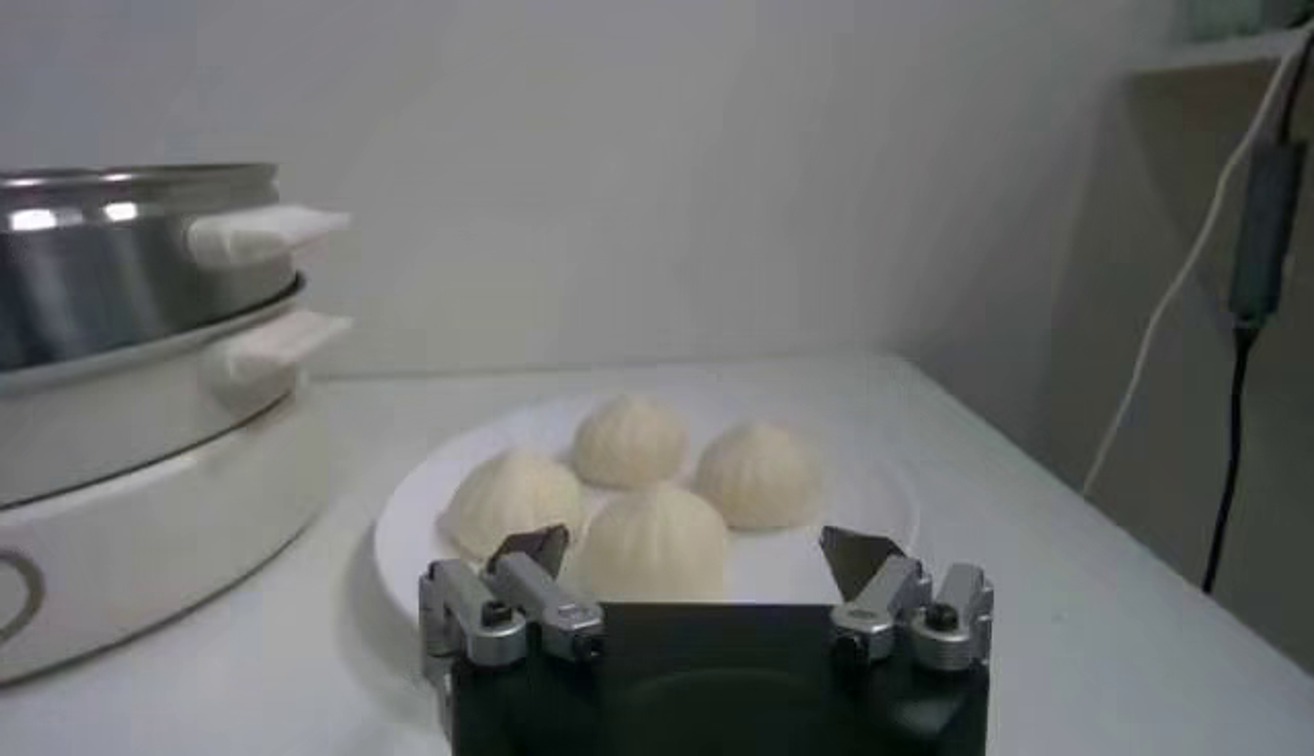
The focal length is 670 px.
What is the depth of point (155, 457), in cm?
32.3
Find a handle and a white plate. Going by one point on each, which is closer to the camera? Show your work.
Handle: pixel (243, 237), depth ≈ 31.8 cm
White plate: pixel (777, 563), depth ≈ 38.2 cm
Compare the depths: 31.8 < 38.2
Closer: handle
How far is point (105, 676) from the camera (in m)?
0.321
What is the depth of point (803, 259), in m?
0.686
